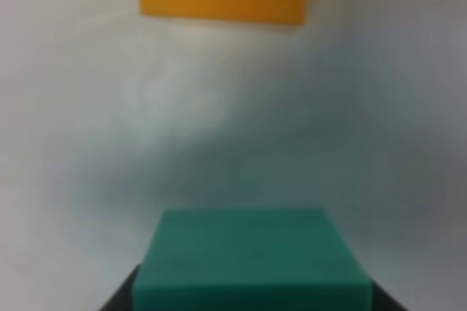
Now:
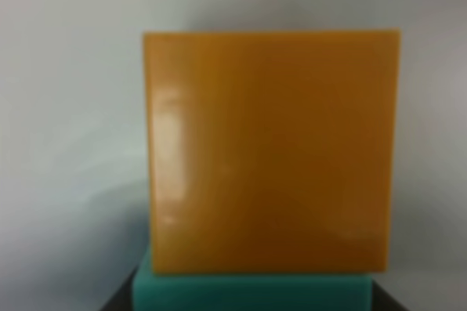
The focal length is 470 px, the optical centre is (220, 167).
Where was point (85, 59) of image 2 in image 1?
out of view
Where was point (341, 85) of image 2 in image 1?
out of view
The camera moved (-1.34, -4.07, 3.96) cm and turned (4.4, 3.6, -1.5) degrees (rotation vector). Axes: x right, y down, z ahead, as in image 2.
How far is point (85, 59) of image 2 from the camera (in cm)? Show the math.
Same point in image 1: out of view, so can't triangulate
Estimated depth ~ 10.9 cm
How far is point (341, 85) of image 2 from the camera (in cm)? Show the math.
Same point in image 1: out of view, so can't triangulate
Estimated depth ~ 7.9 cm
